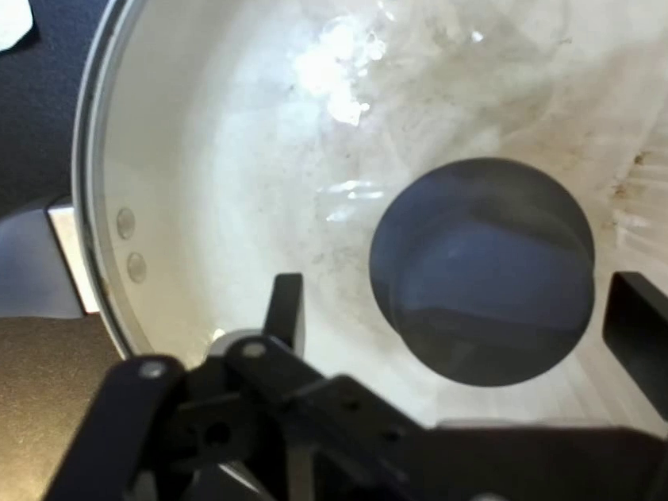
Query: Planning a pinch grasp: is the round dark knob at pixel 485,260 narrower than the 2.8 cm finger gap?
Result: no
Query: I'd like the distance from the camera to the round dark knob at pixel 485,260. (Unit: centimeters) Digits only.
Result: 14.7
